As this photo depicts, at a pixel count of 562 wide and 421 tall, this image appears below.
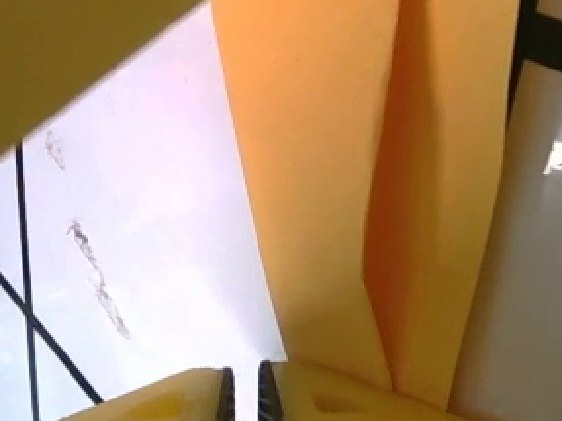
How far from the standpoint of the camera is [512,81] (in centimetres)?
6.4

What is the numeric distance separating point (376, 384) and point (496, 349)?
1.5cm

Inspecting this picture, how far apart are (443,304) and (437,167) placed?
14 millimetres

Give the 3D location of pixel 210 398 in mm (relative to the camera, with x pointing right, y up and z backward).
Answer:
(-7, -19, -83)

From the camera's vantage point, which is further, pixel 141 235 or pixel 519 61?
pixel 141 235

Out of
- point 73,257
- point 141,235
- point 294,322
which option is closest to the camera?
point 294,322

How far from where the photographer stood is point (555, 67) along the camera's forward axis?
0.201 ft

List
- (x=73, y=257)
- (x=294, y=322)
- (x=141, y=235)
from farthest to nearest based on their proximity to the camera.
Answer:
1. (x=73, y=257)
2. (x=141, y=235)
3. (x=294, y=322)

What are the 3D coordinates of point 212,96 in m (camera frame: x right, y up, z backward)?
(-0.009, 0.015, -0.098)

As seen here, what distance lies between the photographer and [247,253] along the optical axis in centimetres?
10.2

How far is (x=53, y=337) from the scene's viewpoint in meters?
0.167

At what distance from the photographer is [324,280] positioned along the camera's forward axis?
0.274 ft

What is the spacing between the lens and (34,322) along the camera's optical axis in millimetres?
175

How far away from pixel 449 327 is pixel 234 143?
3.6 centimetres

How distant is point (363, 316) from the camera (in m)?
0.082

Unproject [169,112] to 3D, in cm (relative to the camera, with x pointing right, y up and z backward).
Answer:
(-1.6, 1.4, -10.6)

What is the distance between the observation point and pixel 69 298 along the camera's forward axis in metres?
0.154

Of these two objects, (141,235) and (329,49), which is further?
(141,235)

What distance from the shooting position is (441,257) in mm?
73

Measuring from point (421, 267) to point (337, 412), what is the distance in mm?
18

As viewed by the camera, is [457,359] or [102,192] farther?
[102,192]
